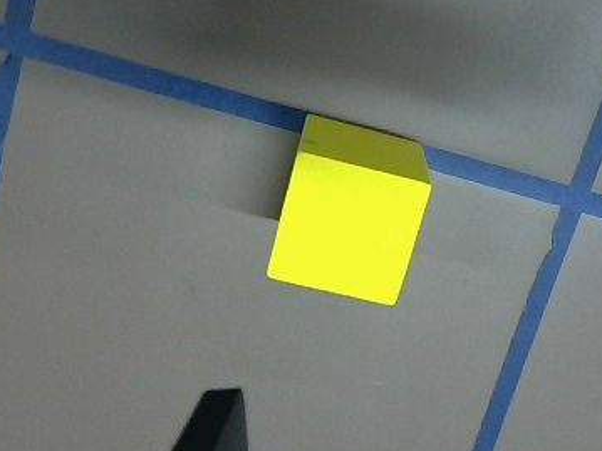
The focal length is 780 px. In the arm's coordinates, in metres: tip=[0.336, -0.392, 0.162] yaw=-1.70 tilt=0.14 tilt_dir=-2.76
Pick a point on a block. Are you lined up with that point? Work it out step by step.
Block: pixel (349, 208)
Spot straight below the gripper: (430, 205)
Error right in the image ≈ -0.028 m
Error up in the image ≈ 0.000 m
Image right, in the arm's axes = (cos(yaw), sin(yaw)) = (cos(-1.70), sin(-1.70)) = (-0.129, -0.992)
Image up, in the arm's axes = (-sin(yaw), cos(yaw)) = (0.992, -0.129)
Move = error right * image right + error up * image up = -0.028 * (-0.129, -0.992) + 0.000 * (0.992, -0.129) = (0.004, 0.028) m
Target = tip + move = (0.336, -0.392) + (0.004, 0.028) = (0.340, -0.364) m
Length of the move = sqrt(0.004^2 + 0.028^2) = 0.028 m
Lined up (within 0.02 m)? 0.028 >= 0.02, so no
